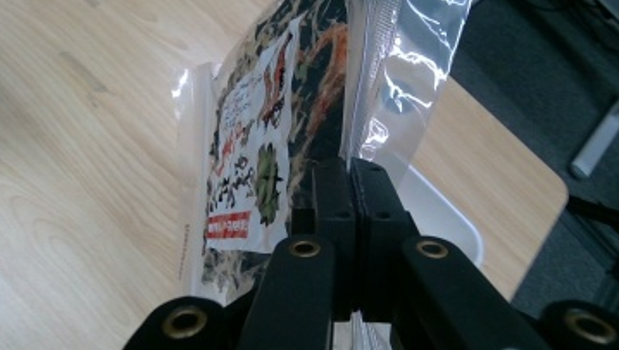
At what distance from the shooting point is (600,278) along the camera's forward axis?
1.14 metres

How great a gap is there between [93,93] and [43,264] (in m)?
0.17

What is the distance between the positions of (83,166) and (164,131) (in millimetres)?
81

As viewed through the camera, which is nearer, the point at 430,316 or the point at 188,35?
the point at 430,316

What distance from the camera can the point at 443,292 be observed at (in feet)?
0.20

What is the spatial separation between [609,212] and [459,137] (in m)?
0.96

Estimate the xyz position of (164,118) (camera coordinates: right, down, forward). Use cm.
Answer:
(-15.0, -5.9, 38.8)

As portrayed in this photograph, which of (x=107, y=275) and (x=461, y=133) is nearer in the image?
(x=107, y=275)

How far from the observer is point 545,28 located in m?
1.41

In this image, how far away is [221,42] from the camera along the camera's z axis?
43.0cm

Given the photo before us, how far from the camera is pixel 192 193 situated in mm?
371

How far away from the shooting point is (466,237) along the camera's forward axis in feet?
1.05

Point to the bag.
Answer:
(293, 142)

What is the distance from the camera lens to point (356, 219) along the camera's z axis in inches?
3.38

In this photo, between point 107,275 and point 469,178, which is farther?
point 469,178

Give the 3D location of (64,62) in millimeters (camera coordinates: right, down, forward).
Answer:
(-250, -115, 382)

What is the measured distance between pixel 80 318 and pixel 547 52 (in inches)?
63.91

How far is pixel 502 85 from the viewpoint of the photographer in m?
1.28
